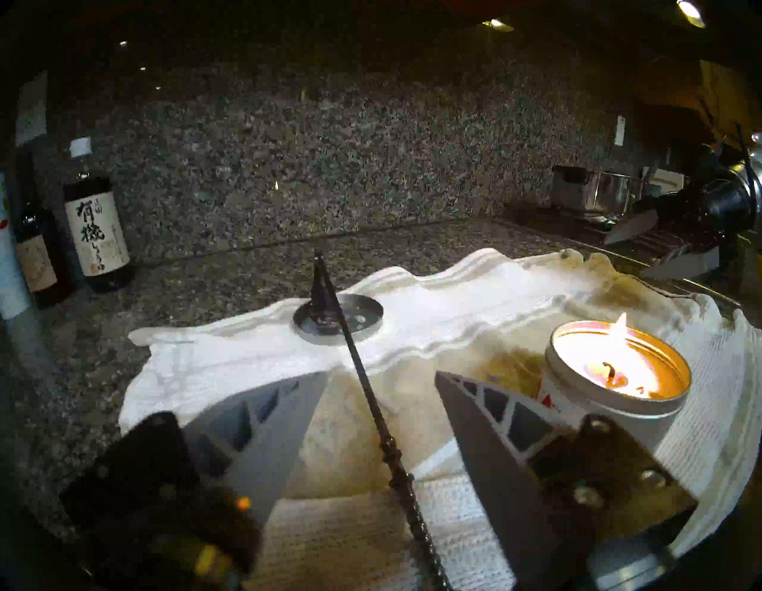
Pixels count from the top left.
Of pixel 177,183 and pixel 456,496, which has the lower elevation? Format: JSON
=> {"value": "pixel 456,496"}
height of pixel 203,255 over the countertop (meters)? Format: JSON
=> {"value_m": 0.000}
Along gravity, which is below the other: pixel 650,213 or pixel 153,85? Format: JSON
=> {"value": "pixel 650,213"}
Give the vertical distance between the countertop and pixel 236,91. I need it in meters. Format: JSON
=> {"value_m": 0.250}
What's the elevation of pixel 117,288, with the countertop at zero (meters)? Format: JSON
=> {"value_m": 0.000}
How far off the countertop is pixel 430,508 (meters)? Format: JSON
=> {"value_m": 0.015}
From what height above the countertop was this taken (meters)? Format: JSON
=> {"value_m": 0.146}
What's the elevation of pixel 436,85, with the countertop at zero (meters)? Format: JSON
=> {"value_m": 0.282}
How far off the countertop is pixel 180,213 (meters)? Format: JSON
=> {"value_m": 0.075}
